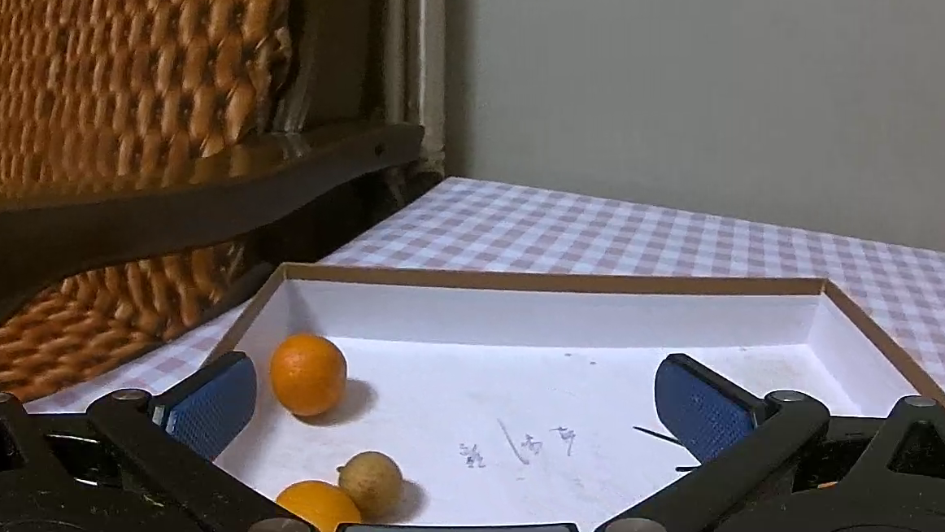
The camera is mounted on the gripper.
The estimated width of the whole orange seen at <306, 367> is 3.4 cm.
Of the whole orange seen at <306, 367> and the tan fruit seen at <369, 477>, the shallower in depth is the tan fruit.
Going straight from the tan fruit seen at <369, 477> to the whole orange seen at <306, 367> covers 6.8 cm.
